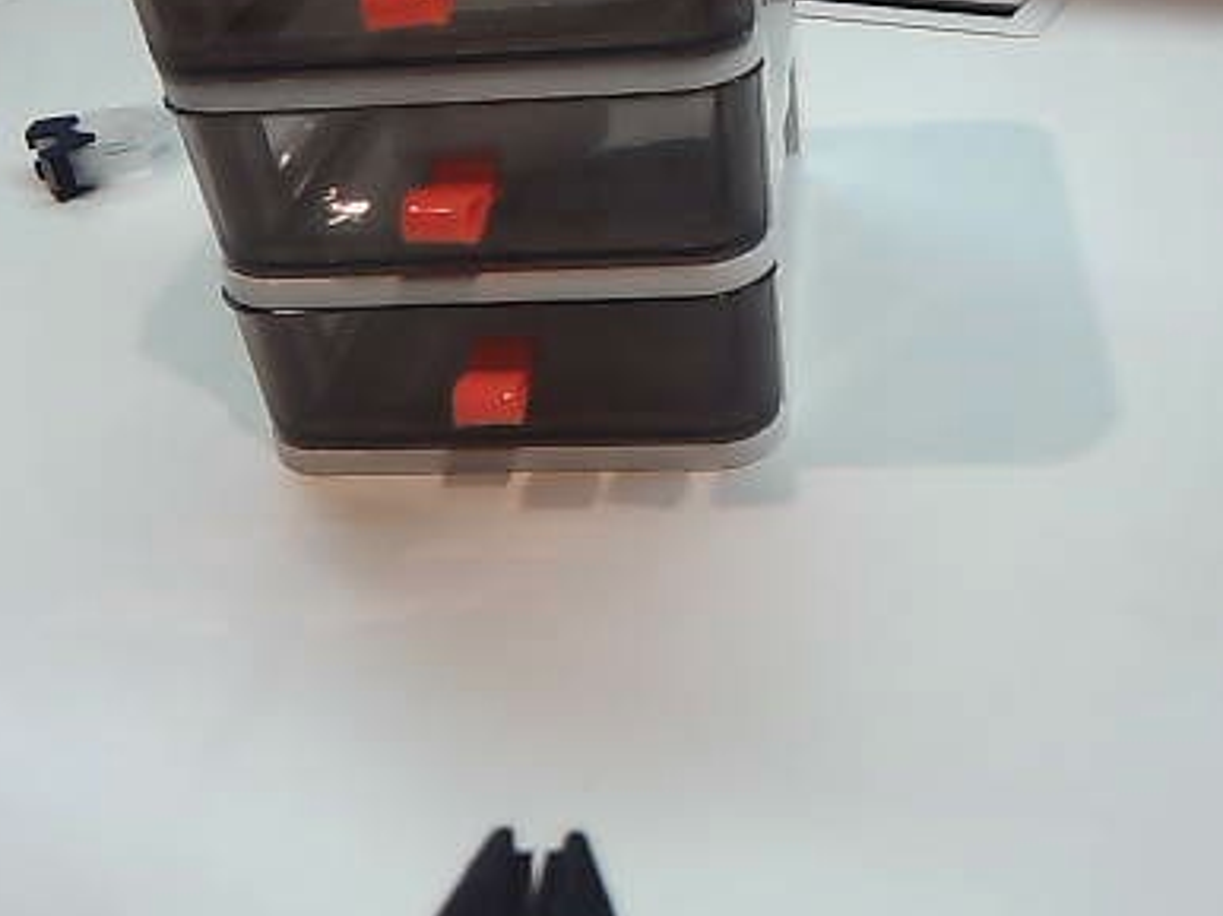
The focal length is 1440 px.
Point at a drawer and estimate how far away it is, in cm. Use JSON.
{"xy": [556, 369], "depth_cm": 34.4}
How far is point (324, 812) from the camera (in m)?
0.272
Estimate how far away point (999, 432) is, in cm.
35.2
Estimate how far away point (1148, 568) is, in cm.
30.8
